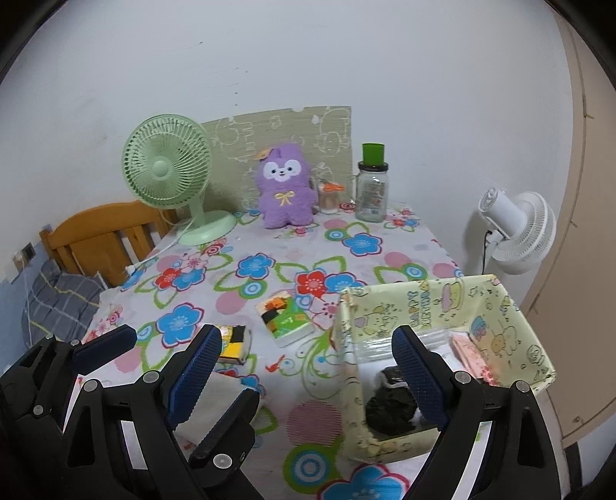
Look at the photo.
More than 0.2 m wide: is that true of the purple plush rabbit at column 287, row 198? Reply YES or NO.
NO.

Next, the distance between the green fan at column 165, row 157 and the purple plush rabbit at column 287, row 198. Use a full sentence.
The distance separating the green fan at column 165, row 157 and the purple plush rabbit at column 287, row 198 is roughly 0.291 m.

camera to the green cap at column 373, row 150 distance pls
Use a full sentence.
The green cap at column 373, row 150 lies at roughly 0.467 m from the camera.

